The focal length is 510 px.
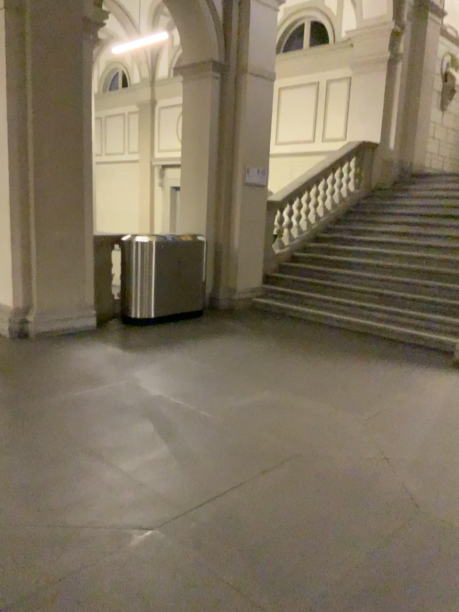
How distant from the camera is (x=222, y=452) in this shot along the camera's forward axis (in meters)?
2.92

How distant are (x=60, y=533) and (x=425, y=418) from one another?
97.3 inches

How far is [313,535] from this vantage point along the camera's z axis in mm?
2189

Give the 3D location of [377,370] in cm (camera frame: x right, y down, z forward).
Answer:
(131, 63, 448)

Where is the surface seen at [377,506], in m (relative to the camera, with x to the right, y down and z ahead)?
(0.71, 0.99, 2.43)

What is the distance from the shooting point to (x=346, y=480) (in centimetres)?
266

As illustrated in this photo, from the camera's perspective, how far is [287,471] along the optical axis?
107 inches

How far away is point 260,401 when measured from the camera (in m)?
3.70

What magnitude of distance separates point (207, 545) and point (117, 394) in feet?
5.84

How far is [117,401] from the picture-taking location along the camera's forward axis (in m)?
3.56

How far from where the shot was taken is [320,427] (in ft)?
10.8

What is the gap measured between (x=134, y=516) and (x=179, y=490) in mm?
293

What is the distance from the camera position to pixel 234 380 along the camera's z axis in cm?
412

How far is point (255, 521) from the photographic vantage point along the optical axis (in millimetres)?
2271

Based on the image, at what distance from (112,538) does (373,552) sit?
1081mm

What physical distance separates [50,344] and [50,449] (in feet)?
7.16

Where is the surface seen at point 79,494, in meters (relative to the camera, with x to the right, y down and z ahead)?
(-0.71, 0.93, 2.41)
